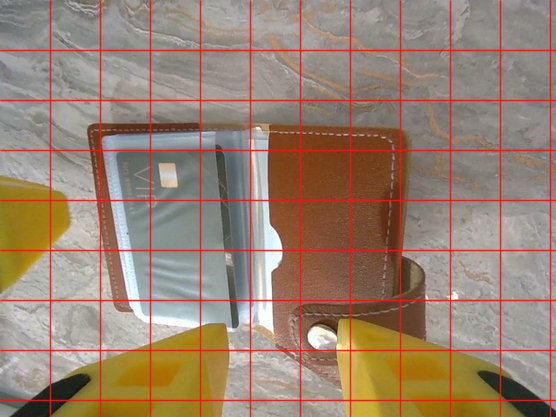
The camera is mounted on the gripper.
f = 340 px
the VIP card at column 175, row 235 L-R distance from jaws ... left 50 mm
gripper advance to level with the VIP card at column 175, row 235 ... 70 mm
